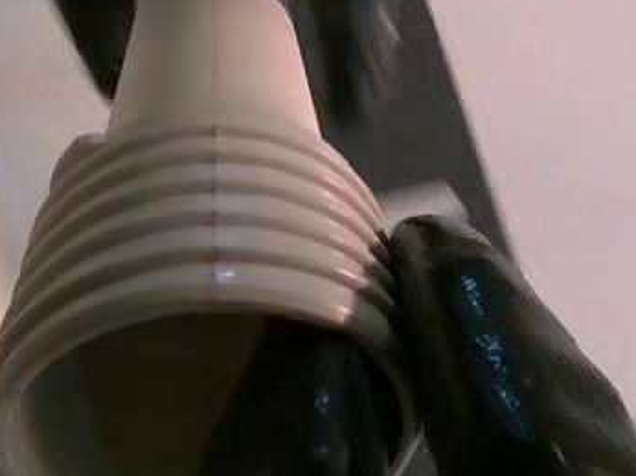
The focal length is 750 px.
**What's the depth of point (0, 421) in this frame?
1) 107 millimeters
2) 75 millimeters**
2

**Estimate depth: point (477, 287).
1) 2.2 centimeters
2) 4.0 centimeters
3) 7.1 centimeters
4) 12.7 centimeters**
3

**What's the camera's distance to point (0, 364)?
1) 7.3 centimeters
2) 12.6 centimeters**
1

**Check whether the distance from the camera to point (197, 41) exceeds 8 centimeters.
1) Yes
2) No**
1

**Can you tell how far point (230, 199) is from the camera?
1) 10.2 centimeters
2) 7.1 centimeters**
2

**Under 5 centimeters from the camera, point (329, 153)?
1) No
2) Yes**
1

